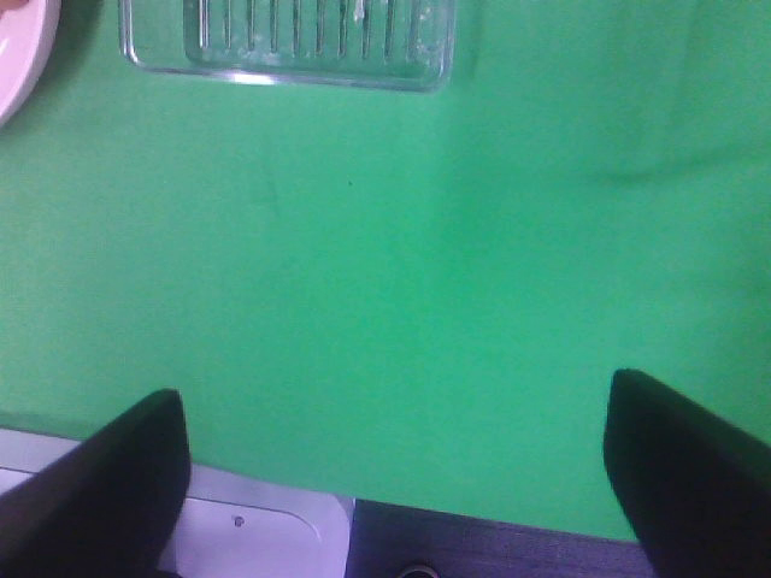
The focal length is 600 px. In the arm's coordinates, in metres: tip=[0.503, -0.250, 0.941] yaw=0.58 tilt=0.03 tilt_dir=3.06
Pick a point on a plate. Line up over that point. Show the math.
Plate: at (28, 27)
Going straight down, the gripper lands at: (385, 196)
Gap right in the image ~ -0.168 m
Gap up in the image ~ 0.076 m
Image right, in the arm's axes = (cos(yaw), sin(yaw)) = (cos(0.58), sin(0.58)) = (0.836, 0.548)
Image up, in the arm's axes = (-sin(yaw), cos(yaw)) = (-0.548, 0.836)
Move = gap right * image right + gap up * image up = -0.168 * (0.836, 0.548) + 0.076 * (-0.548, 0.836) = (-0.182, -0.029) m
Target = tip + move = (0.503, -0.250) + (-0.182, -0.029) = (0.321, -0.279) m
Distance to move = sqrt((-0.182)**2 + (-0.029)**2) = 0.184 m
Already lined up (within 0.02 m)? 0.184 >= 0.02, so no
